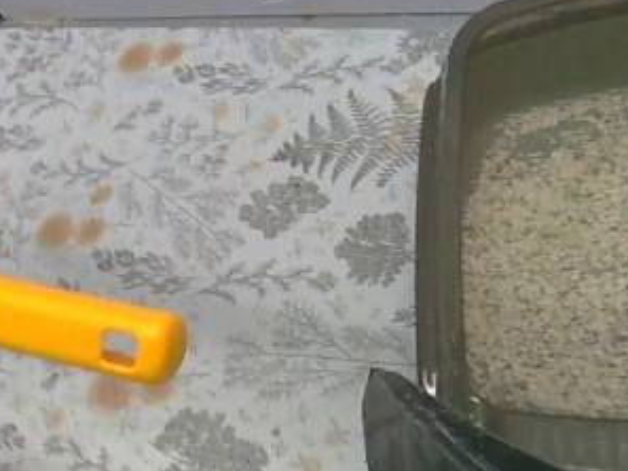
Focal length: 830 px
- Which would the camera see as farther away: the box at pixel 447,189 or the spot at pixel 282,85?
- the spot at pixel 282,85
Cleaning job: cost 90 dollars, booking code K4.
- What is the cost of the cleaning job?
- 90 dollars
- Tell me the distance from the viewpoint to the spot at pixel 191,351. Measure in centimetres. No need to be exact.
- about 63 cm
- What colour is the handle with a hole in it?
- The handle is yellow-orange.
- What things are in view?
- There is a yellow-orange handle, a dark grey tray of beige grainy material, a plant-patterned surface and part of a dark gripper.
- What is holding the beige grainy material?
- A dark grey tray
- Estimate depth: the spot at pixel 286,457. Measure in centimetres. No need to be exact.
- about 57 cm
